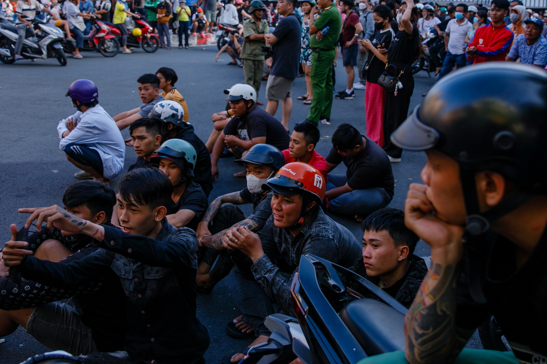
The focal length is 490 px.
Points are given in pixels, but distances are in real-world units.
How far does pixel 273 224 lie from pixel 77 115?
3392 mm

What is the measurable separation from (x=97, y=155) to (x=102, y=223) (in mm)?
2541

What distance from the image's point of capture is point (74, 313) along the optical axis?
8.23 feet

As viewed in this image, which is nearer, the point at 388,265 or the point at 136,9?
the point at 388,265

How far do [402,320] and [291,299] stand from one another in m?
0.51

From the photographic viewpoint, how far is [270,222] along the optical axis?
3132 mm

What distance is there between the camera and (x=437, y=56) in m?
13.8

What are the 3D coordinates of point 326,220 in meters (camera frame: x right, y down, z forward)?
(0.32, 0.23, 2.90)

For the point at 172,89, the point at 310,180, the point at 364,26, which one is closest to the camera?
the point at 310,180

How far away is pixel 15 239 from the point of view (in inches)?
79.7

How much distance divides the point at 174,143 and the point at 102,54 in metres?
12.1

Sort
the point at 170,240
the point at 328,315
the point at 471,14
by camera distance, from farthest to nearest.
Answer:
the point at 471,14, the point at 170,240, the point at 328,315

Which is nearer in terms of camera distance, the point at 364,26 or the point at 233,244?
the point at 233,244

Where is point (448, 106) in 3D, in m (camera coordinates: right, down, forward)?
(0.41, -0.18, 1.13)

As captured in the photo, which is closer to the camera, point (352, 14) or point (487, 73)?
point (487, 73)

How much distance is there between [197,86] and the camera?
1084cm

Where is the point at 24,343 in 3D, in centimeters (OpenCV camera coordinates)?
(-149, 97, 290)

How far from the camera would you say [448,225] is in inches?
47.0

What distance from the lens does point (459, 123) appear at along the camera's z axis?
43.7 inches

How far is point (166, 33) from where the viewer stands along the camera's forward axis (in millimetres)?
17925

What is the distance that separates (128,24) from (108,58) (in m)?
2.44

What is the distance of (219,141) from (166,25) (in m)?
13.5

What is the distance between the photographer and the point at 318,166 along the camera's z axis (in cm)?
475
